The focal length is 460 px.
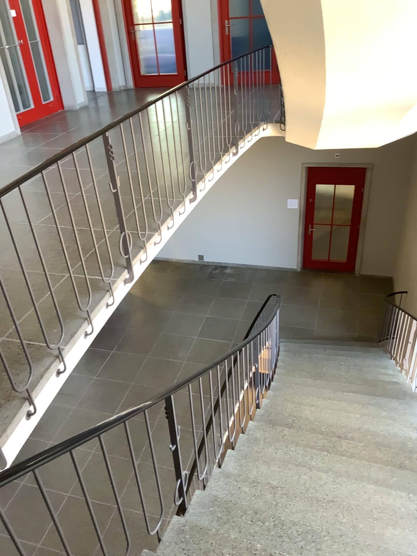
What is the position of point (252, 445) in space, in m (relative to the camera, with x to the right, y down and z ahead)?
(0.34, 1.32, 3.52)

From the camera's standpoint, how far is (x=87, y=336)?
267cm

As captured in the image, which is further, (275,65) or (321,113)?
(321,113)

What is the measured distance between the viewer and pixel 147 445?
6.83 ft

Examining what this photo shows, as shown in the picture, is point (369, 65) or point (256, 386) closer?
point (369, 65)

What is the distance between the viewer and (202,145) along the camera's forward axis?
14.8 feet

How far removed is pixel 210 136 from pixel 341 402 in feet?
9.73

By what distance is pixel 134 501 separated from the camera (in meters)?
2.02

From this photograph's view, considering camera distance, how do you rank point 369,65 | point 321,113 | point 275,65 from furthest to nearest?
point 321,113, point 275,65, point 369,65

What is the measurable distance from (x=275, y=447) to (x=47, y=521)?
2.35 metres

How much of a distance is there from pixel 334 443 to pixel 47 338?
2470 millimetres

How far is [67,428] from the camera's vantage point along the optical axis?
2266mm

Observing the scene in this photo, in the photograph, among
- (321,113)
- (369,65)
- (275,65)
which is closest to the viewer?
(369,65)

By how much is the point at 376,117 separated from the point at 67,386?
3.52 m

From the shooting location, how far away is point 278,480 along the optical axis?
10.0ft

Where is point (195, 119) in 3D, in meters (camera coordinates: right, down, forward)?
(-0.11, -1.44, 4.37)

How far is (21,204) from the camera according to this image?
2.21 metres

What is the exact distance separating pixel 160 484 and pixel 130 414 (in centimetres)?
58

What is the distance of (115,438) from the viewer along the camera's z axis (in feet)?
5.94

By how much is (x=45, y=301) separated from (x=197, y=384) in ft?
3.15

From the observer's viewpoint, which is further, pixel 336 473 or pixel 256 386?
pixel 256 386

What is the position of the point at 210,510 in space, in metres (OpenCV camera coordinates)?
(0.02, 1.33, 2.58)

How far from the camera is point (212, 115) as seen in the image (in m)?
4.62
